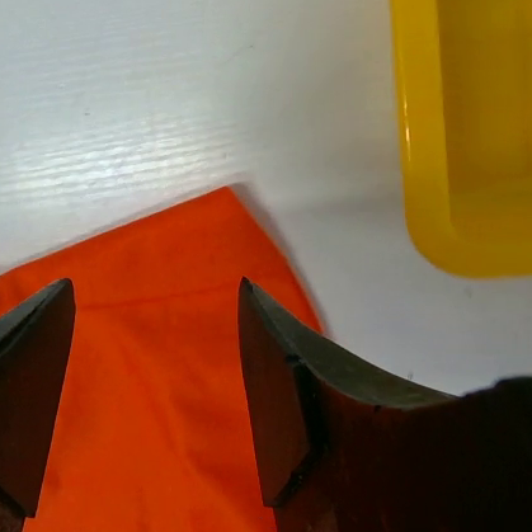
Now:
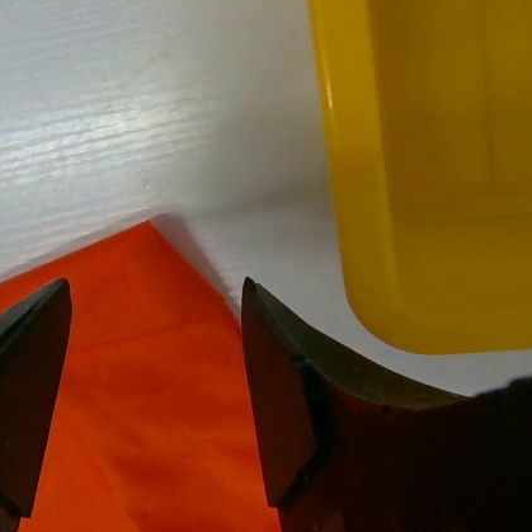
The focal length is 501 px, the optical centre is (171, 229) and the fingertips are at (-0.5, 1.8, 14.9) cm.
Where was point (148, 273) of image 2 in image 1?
[223, 231]
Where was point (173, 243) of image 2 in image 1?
[247, 206]
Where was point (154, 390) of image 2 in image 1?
[218, 338]
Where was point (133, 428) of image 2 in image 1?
[197, 372]
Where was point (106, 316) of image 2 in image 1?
[181, 270]
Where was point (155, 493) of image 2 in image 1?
[211, 434]
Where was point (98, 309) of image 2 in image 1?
[175, 262]
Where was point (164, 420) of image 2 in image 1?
[225, 366]
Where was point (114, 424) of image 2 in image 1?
[180, 368]
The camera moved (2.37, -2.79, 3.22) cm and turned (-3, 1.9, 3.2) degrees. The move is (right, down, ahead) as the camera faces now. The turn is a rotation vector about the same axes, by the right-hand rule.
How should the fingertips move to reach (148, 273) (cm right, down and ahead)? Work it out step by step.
Match in image 1: (223, 231)
Lens distortion: small
Without the rotation = (223, 231) rotated by (3, -1.9, -3.2) degrees = (206, 202)
Parallax in y = 202 − 273 = -71 px
Pixels from centre = 202 − 229 = -27 px
Depth = (focal length × move down − pixels from centre × move ahead) / parallax = (501 × (-2.79) − (-27) × 3.22) / (-71) = (-1397.79 − (-86.94)) / (-71) = -1310.85 / (-71) = 18.5 cm
Right of the camera = (x − centre x) × depth / focal length = (148 − 171) × 18.5 / 501 = -0.8 cm
Down from the camera = (y − centre y) × depth / focal length = (273 − 229) × 18.5 / 501 = 1.6 cm
From the fingertips = (right, down, depth) − fingertips = (-0.8, 1.6, 18.5) − (-0.5, 1.8, 14.9) = (-0.3, -0.2, 3.6) cm
Between the fingers? no
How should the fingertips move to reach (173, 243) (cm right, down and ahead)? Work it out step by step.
Match in image 1: (247, 206)
Lens distortion: small
Without the rotation = (247, 206) rotated by (3, -1.9, -3.2) degrees = (228, 176)
Parallax in y = 176 − 243 = -67 px
Pixels from centre = 176 − 229 = -53 px
Depth = (focal length × move down − pixels from centre × move ahead) / parallax = (501 × (-2.79) − (-53) × 3.22) / (-67) = (-1397.79 − (-170.66)) / (-67) = -1227.13 / (-67) = 18.3 cm
Right of the camera = (x − centre x) × depth / focal length = (173 − 171) × 18.3 / 501 = 0.1 cm
Down from the camera = (y − centre y) × depth / focal length = (243 − 229) × 18.3 / 501 = 0.5 cm
From the fingertips = (right, down, depth) − fingertips = (0.1, 0.5, 18.3) − (-0.5, 1.8, 14.9) = (0.6, -1.3, 3.4) cm
Between the fingers? no
